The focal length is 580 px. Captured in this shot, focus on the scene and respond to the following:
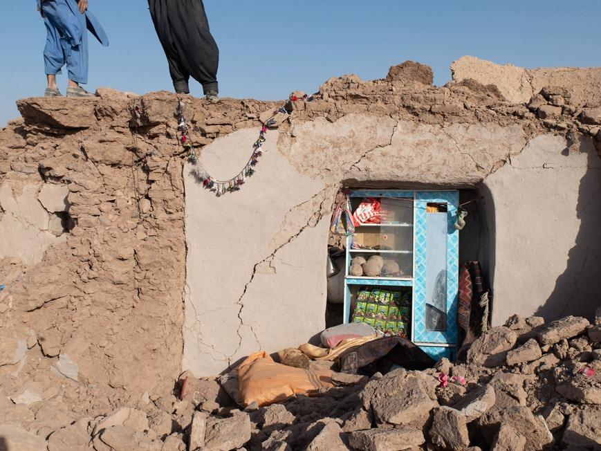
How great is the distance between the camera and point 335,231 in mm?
5025

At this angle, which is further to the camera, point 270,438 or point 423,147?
point 423,147

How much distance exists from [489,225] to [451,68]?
257cm

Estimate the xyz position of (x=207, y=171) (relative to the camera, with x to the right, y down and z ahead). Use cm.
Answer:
(-77, -45, 481)

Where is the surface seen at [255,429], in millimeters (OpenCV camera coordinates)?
(-273, 1237, 3502)

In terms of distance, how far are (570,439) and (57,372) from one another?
351 centimetres

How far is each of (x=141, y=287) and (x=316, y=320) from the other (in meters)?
1.45

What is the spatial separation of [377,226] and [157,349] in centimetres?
213

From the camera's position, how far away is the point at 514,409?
111 inches

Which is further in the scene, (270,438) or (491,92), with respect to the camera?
(491,92)

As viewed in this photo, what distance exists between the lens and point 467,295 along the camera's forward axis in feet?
15.6

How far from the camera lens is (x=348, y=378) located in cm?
410

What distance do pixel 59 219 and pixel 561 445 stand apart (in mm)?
3993

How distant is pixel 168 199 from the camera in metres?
4.78

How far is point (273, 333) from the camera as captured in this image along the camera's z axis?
4775mm

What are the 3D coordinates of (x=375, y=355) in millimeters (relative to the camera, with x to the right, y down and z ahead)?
(563, 973, 4297)

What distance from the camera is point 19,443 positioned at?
3184 mm

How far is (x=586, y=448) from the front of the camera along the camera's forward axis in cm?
271

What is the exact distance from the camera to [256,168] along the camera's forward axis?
15.6 ft

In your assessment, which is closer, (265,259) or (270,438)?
(270,438)

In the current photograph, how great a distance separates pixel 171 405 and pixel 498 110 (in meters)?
3.40
